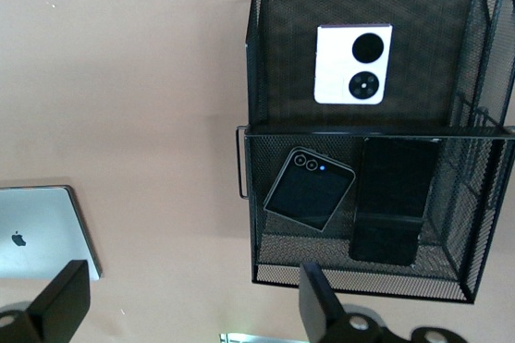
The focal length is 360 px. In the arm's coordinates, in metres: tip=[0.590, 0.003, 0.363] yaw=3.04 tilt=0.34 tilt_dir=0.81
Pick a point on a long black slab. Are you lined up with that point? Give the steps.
Long black slab: at (395, 200)
Spot straight below the gripper: (260, 102)
Gap right in the image ≈ 0.152 m
Gap up in the image ≈ -0.082 m
Image right, in the arm's axes = (cos(yaw), sin(yaw)) = (cos(3.04), sin(3.04)) = (-0.995, 0.101)
Image up, in the arm's axes = (-sin(yaw), cos(yaw)) = (-0.101, -0.995)
Move = gap right × image right + gap up × image up = 0.152 × (-0.995, 0.101) + (-0.082) × (-0.101, -0.995) = (-0.143, 0.097) m
New position = tip + move = (0.590, 0.003) + (-0.143, 0.097) = (0.447, 0.100) m
Length of the move = √((-0.143)² + 0.097²) = 0.173 m
Lined up (within 0.02 m)? 0.173 ≥ 0.02, so no
